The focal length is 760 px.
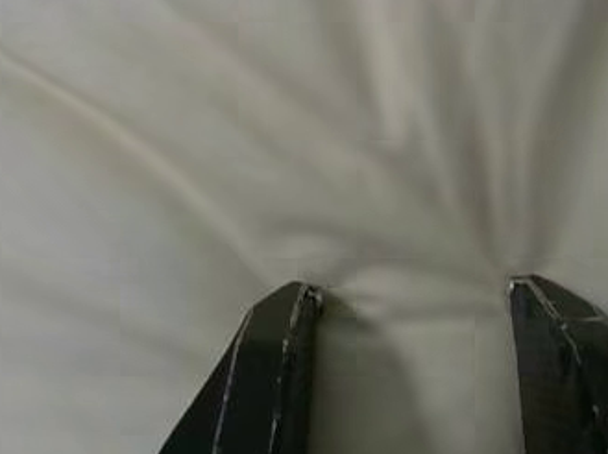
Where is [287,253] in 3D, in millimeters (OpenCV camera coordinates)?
(-2, 4, 109)

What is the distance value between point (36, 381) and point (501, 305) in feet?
0.226

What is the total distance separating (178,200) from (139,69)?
1.9cm

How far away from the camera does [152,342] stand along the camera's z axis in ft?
0.372

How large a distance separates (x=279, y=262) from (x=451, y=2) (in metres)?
0.043

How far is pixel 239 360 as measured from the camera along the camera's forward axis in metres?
0.086

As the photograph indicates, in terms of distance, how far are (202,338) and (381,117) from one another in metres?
0.042

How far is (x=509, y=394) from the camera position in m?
0.102

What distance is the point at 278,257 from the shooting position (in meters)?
0.110

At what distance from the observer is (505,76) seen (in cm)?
9.9

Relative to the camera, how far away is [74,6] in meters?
0.110

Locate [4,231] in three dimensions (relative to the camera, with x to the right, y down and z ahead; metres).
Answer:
(-0.044, 0.001, 0.115)

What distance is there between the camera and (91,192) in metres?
0.112

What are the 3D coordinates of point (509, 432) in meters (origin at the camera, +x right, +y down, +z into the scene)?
(0.028, 0.028, 0.100)

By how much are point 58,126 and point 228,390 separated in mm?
51

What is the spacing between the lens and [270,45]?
0.105 m

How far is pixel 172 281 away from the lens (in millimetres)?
112
